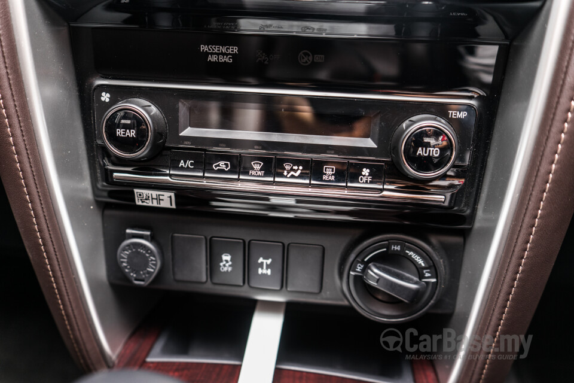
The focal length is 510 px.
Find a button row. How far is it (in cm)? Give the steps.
Pixel: (277, 170)
Edges: (171, 163), (382, 177)
Size in the image = sqrt((382 - 171)**2 + (177 - 163)**2) = 211 px
Physical size ~ 12.6 cm
Depth = focal length * physical size / size in the image = 510 * 12.6 / 211 = 30.5 cm
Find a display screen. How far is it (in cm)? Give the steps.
Pixel: (278, 120)
Edges: (181, 116), (376, 124)
Size in the image = sqrt((376 - 181)**2 + (124 - 116)**2) = 195 px
Physical size ~ 11.4 cm
Depth = focal length * physical size / size in the image = 510 * 11.4 / 195 = 29.8 cm
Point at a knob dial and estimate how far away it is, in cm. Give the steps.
Pixel: (393, 279)
Edges: (344, 285), (442, 273)
Size in the image = sqrt((442 - 344)**2 + (285 - 273)**2) = 99 px
Physical size ~ 6.3 cm
Depth = focal length * physical size / size in the image = 510 * 6.3 / 99 = 32.5 cm
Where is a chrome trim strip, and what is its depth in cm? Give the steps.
Pixel: (306, 93)
Edges: (97, 81), (476, 96)
Size in the image = sqrt((476 - 97)**2 + (96 - 81)**2) = 379 px
Physical size ~ 21.8 cm
Depth = focal length * physical size / size in the image = 510 * 21.8 / 379 = 29.3 cm
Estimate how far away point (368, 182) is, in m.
0.297
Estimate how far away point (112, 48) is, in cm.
30.2
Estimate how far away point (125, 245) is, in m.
0.337
